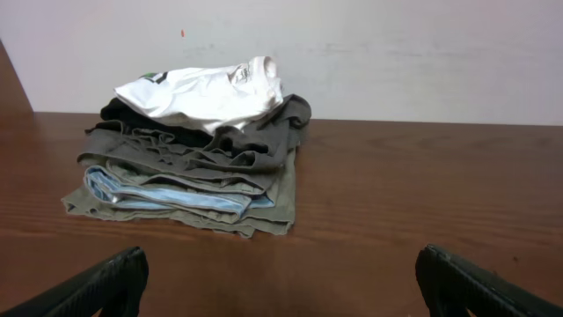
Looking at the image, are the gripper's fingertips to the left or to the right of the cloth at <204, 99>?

Right

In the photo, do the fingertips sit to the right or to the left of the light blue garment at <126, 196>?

Right

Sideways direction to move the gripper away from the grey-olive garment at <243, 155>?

Right

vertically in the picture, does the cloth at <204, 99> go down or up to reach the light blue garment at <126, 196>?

Down

